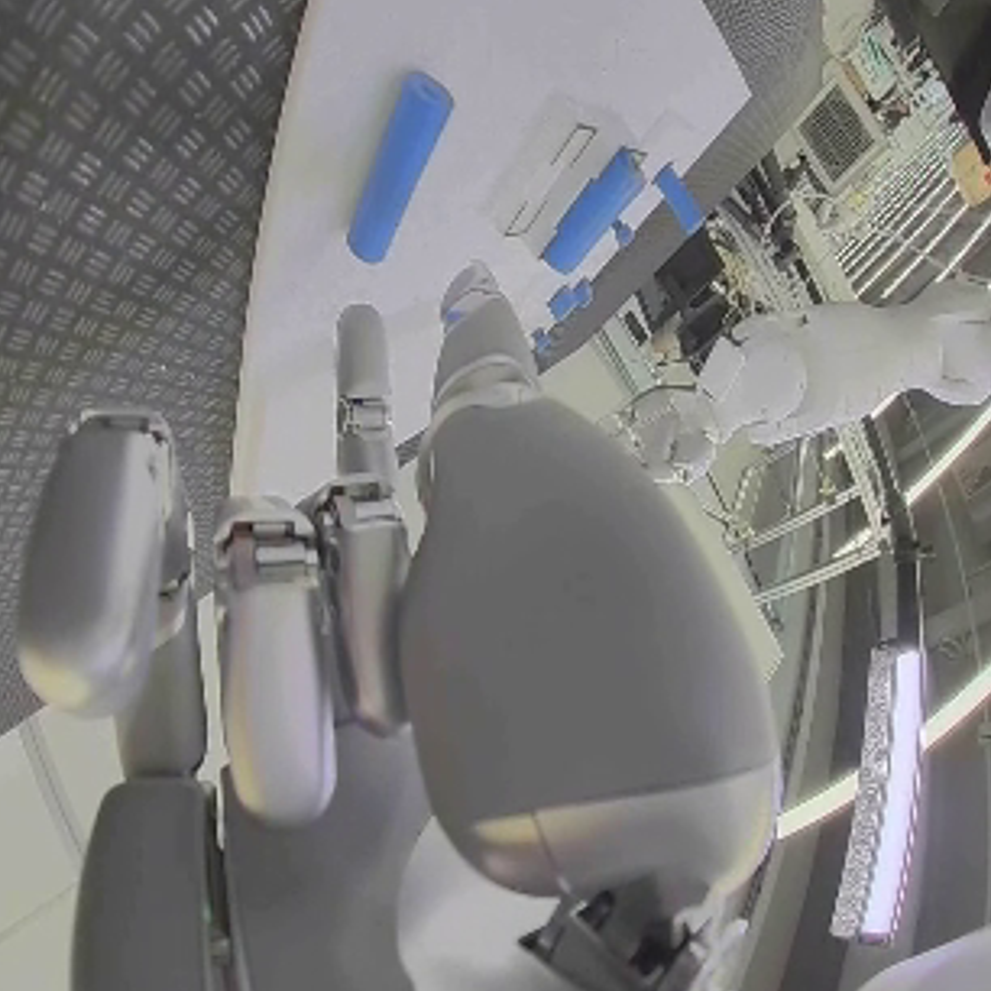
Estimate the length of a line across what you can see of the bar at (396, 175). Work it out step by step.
Actual size: about 4.9 cm
Edge pixels: (364, 261), (432, 79)
Apparent size = sqrt((432 - 364)^2 + (261 - 79)^2) = 194 px
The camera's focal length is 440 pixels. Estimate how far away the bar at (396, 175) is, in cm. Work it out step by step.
Depth = focal length * actual size / apparent size = 440 * 4.9 / 194 = 11.1 cm
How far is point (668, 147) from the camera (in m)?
0.252
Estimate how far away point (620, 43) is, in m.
0.137
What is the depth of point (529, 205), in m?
0.181
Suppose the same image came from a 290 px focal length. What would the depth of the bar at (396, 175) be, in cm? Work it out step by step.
Depth = focal length * actual size / apparent size = 290 * 4.9 / 194 = 7.3 cm
